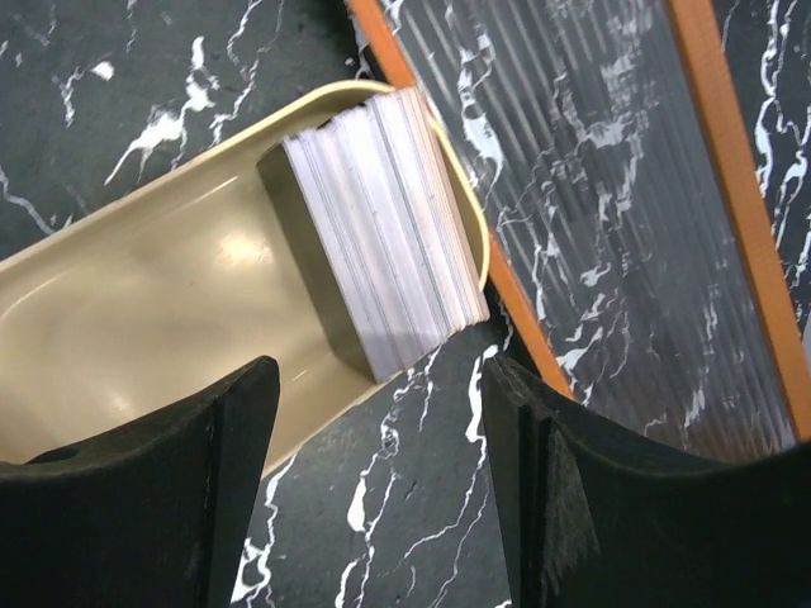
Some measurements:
Query: Before I pick it up, is the credit cards at pixel (387, 228) wider than 26 mm? Return a boolean.
Result: true
Query: Along the viewing direction, how far away is the credit cards at pixel (387, 228), in mm?
Result: Its depth is about 165 mm.
Query: Estimate how far from the lens the tan tray at pixel (151, 331) is. (in mm)
Result: About 189 mm from the camera.
Query: How long do you think the credit cards at pixel (387, 228) is, in mm?
Result: I make the credit cards at pixel (387, 228) about 83 mm.
